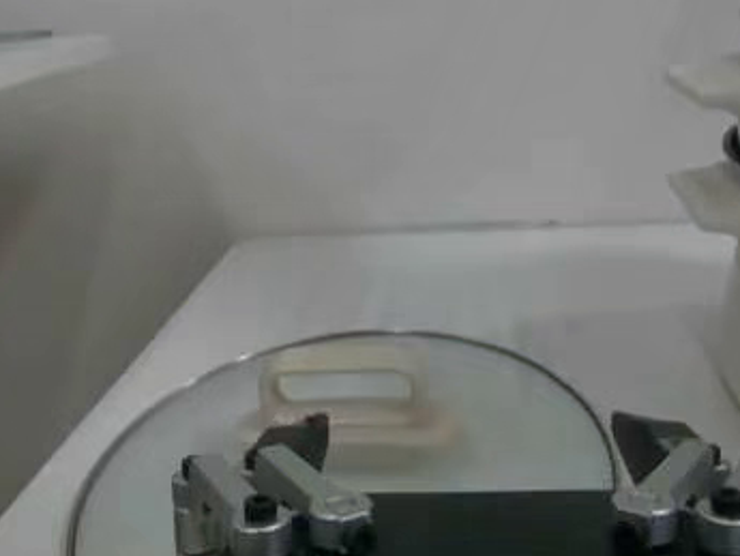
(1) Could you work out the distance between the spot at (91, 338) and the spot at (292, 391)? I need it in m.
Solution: 0.501 metres.
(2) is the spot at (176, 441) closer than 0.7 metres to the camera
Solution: Yes.
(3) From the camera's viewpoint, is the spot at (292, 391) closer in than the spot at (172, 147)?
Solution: Yes.
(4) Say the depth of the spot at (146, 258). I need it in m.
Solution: 0.755 metres.
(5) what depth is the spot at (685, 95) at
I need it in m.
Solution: 0.325 metres.
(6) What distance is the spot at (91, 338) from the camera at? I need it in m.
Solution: 0.800 metres.
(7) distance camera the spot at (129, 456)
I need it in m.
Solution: 0.421 metres.
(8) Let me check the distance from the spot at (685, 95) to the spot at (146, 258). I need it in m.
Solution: 0.579 metres.
